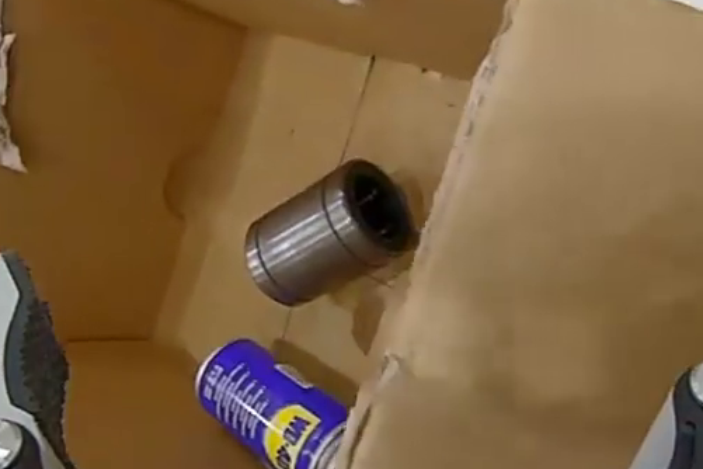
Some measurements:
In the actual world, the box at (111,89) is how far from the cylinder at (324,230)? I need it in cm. roughly 16.3 centimetres
